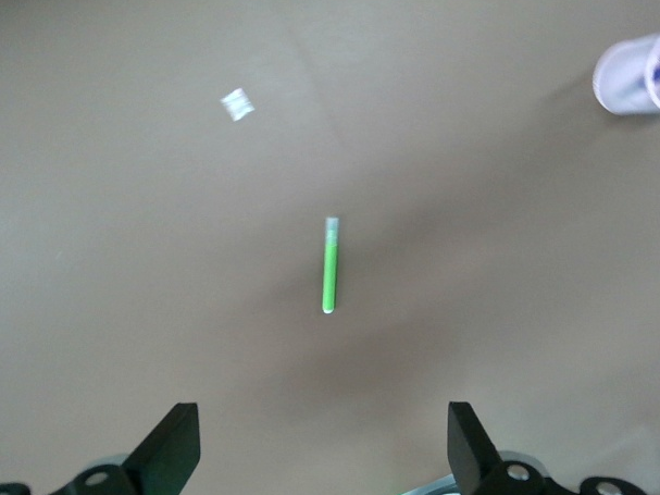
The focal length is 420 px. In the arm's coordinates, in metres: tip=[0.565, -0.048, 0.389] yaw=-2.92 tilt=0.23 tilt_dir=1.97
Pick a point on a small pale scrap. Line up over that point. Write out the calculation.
Small pale scrap: at (237, 104)
Going straight down, the gripper lands at: (329, 204)
Error right in the image ≈ -0.105 m
Error up in the image ≈ 0.123 m
Image right, in the arm's axes = (cos(yaw), sin(yaw)) = (cos(-2.92), sin(-2.92)) = (-0.976, -0.220)
Image up, in the arm's axes = (-sin(yaw), cos(yaw)) = (0.220, -0.976)
Move = error right * image right + error up * image up = -0.105 * (-0.976, -0.220) + 0.123 * (0.220, -0.976) = (0.130, -0.097) m
New position = tip + move = (0.565, -0.048) + (0.130, -0.097) = (0.695, -0.145) m
Length of the move = sqrt(0.130^2 + (-0.097)^2) = 0.162 m
Lined up before the move (within 0.02 m)? 0.162 >= 0.02, so no
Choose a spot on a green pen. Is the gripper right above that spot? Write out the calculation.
Green pen: at (332, 222)
Going straight down, the gripper lands at: (329, 204)
Error right in the image ≈ 0.003 m
Error up in the image ≈ -0.023 m
Image right, in the arm's axes = (cos(yaw), sin(yaw)) = (cos(-2.92), sin(-2.92)) = (-0.976, -0.220)
Image up, in the arm's axes = (-sin(yaw), cos(yaw)) = (0.220, -0.976)
Move = error right * image right + error up * image up = 0.003 * (-0.976, -0.220) + (-0.023) * (0.220, -0.976) = (-0.008, 0.022) m
New position = tip + move = (0.565, -0.048) + (-0.008, 0.022) = (0.557, -0.026) m
Length of the move = sqrt((-0.008)^2 + 0.022^2) = 0.023 m
Lined up (within 0.02 m)? 0.023 >= 0.02, so no
